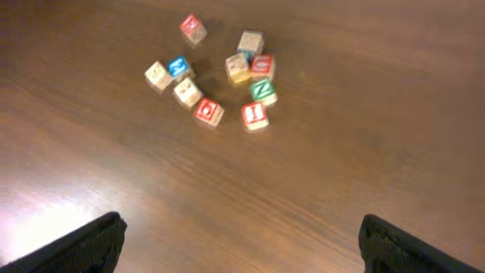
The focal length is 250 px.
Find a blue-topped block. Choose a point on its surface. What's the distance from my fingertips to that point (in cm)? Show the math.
Where the fingertips would meet: pixel (239, 226), depth ≈ 9.5 cm
Blue-topped block: pixel (177, 67), depth ≈ 41.0 cm
Forward = object depth - fingertip depth = 41.0 - 9.5 = 31.5 cm
Right of the fingertips ≈ -10.4 cm
Down from the fingertips ≈ -15.0 cm
Total distance = √(forward² + right² + down²) = √(31.5² + (-10.4)² + (-15.0)²) = 36.4 cm
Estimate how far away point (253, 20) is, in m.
0.431
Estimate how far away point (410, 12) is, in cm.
36.7
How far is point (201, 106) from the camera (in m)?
0.382
